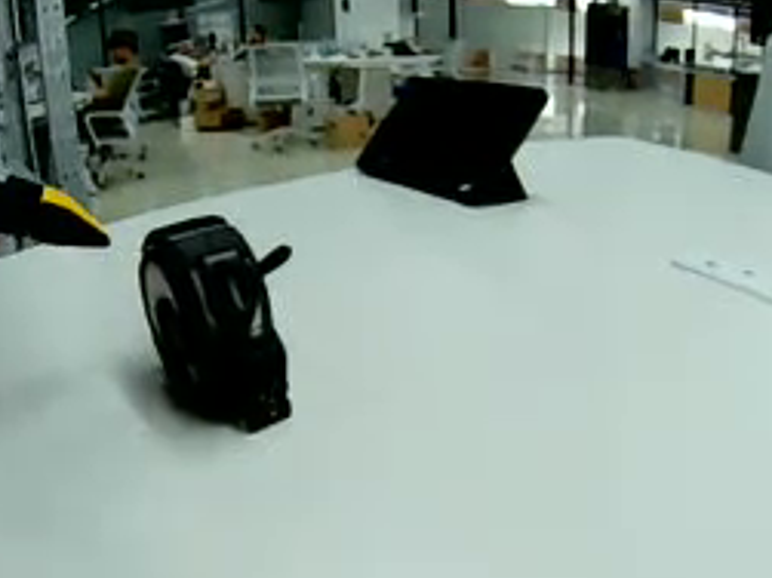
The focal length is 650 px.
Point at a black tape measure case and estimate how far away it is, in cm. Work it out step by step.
Position in the image: (207, 302)
Endpoints: (212, 216), (216, 419)
Size in pixels = √((216 − 212)² + (419 − 216)²) = 203 px
True size ≈ 9.6 cm
Distance = focal length × true size / size in pixels = 650 × 9.6 / 203 = 30.7 cm
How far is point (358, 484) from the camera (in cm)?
26.0
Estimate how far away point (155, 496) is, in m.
0.26
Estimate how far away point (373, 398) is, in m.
0.32
